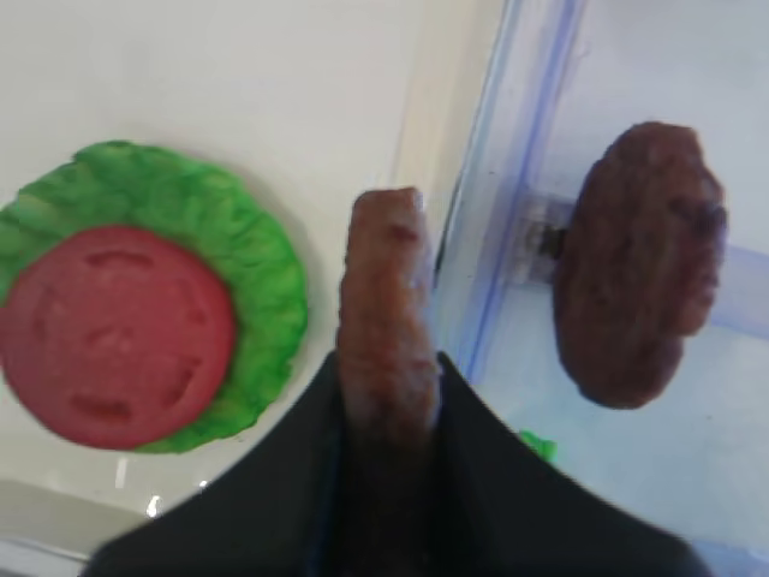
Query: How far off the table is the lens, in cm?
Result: ~23.5 centimetres
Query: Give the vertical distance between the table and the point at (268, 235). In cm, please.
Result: ~1.9 centimetres
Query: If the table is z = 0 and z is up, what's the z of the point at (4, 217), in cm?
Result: ~2.2 centimetres
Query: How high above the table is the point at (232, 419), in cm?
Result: ~2.3 centimetres
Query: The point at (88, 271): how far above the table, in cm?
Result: ~2.9 centimetres
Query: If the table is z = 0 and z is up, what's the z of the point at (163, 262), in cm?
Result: ~2.8 centimetres
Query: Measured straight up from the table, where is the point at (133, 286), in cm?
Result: ~2.9 centimetres
